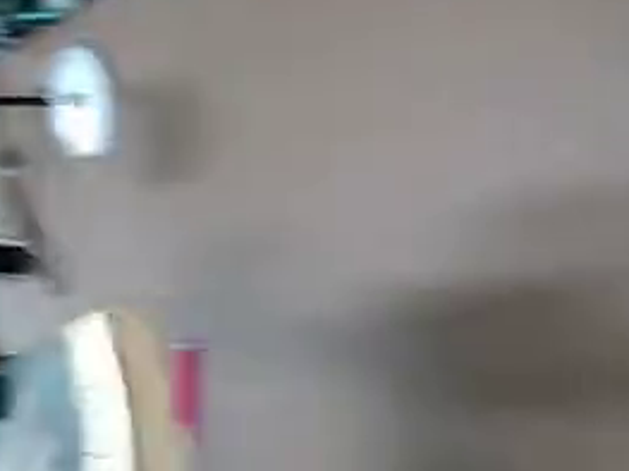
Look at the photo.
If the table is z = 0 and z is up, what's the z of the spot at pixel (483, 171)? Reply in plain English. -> Its height is 0.0 cm.
